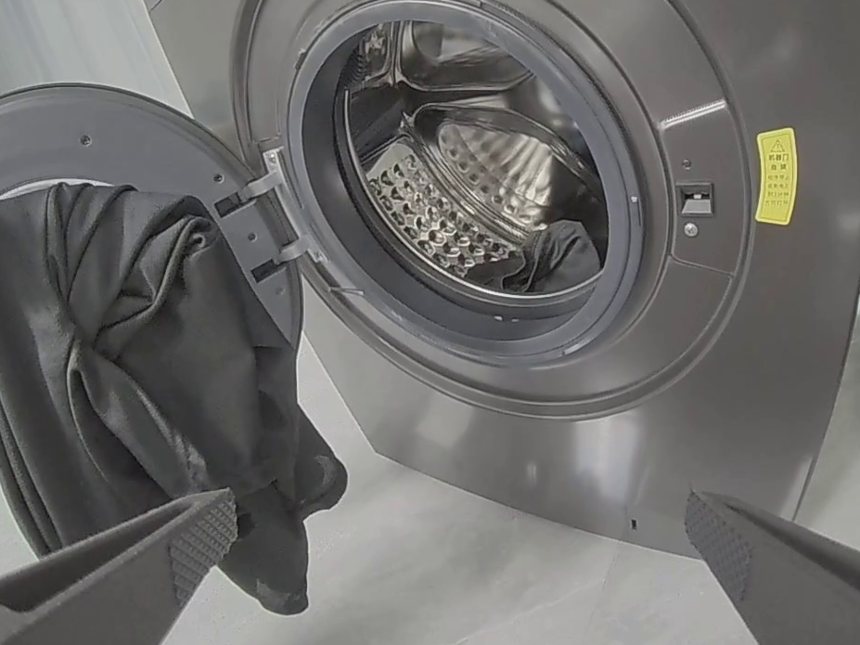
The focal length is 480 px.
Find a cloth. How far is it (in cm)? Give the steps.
Pixel: (556, 257)
Edge pixels: (493, 289), (591, 240)
Span in the image = sqrt((591 - 493)^2 + (289 - 240)^2) = 110 px
Physical span: about 12.4 cm
Distance = focal length * physical span / span in the image = 480 * 12.4 / 110 = 54.1 cm
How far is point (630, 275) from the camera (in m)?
0.317
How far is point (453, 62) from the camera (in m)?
0.642
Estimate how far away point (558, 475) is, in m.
0.499
